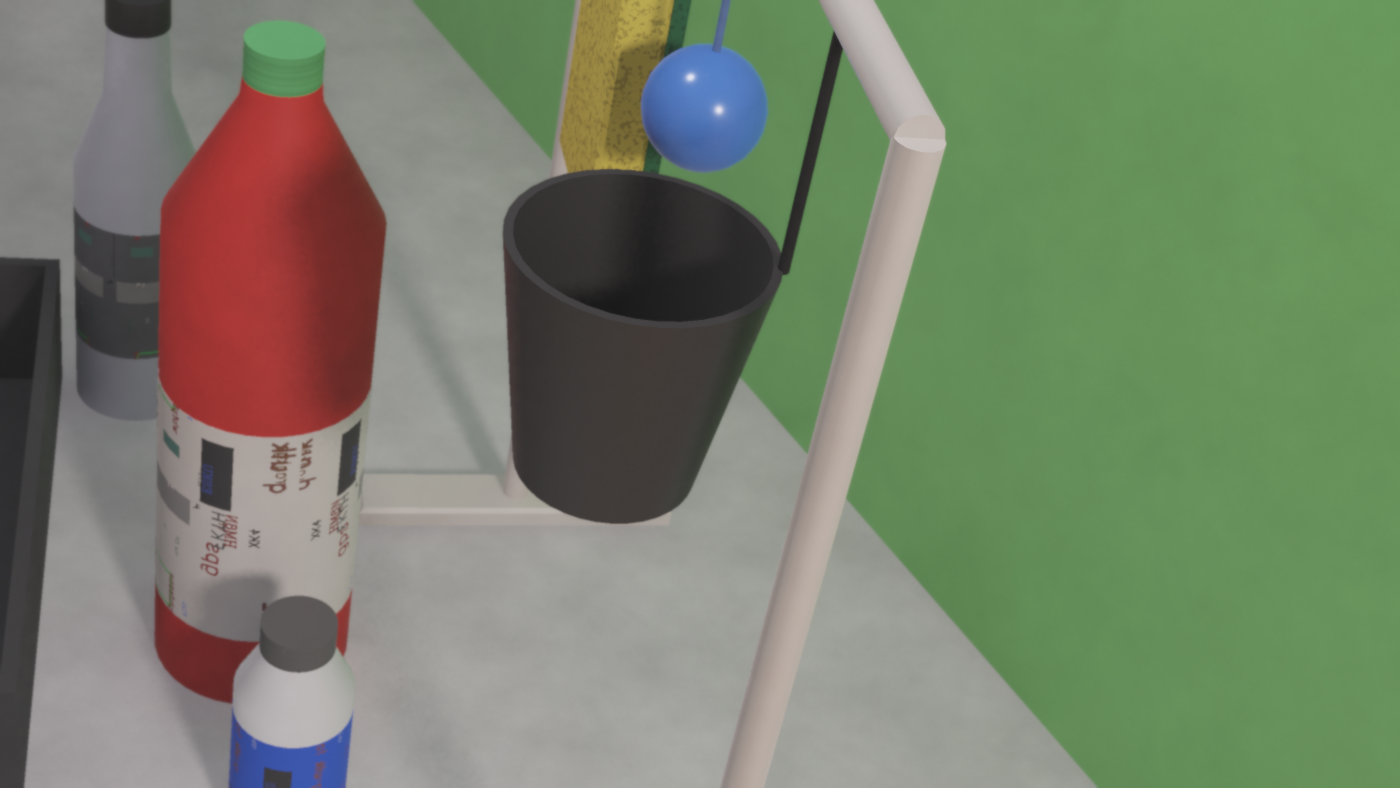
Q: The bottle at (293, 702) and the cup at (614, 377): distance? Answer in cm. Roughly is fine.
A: 29
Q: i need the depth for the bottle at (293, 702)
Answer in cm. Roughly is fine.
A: 79
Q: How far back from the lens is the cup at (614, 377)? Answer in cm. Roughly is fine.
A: 57
